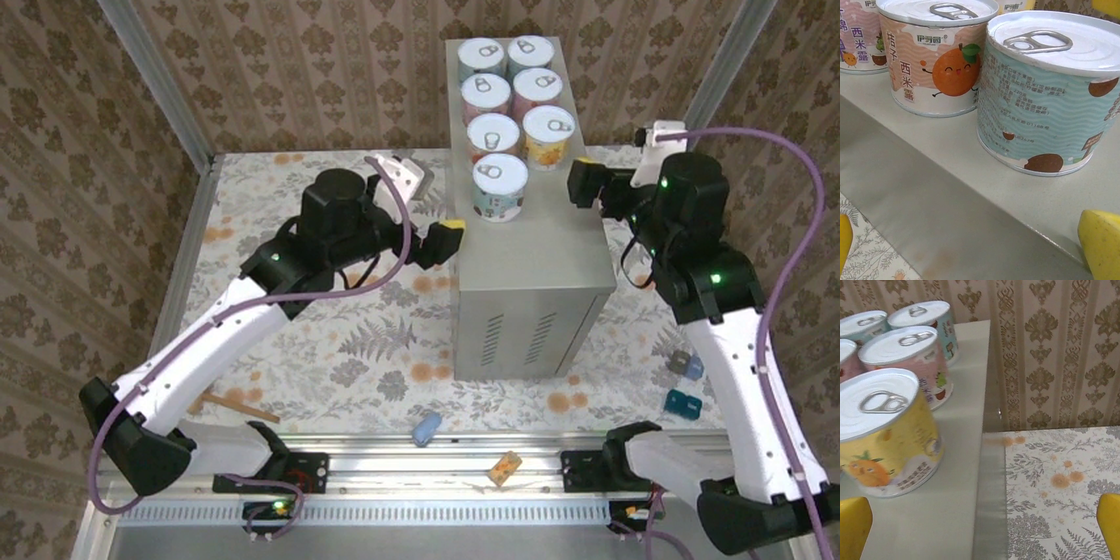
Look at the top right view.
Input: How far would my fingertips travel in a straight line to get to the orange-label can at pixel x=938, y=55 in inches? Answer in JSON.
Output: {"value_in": 3.5}
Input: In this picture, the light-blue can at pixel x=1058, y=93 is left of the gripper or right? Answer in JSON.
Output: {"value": "right"}
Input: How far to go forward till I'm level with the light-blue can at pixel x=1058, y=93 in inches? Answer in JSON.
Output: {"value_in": 0.8}
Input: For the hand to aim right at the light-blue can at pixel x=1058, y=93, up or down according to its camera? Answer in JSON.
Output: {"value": "up"}
